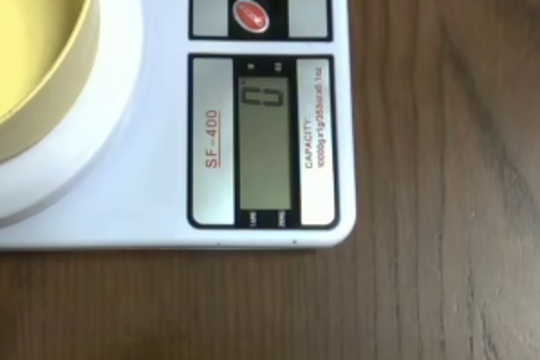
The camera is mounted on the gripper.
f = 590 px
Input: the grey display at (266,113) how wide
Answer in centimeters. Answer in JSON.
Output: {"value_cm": 1.9}
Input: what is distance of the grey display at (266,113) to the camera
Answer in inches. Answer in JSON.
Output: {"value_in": 8.7}
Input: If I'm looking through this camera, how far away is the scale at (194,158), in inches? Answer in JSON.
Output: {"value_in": 8.6}
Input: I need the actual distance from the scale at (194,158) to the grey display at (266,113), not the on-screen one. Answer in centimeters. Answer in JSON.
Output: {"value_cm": 3.3}
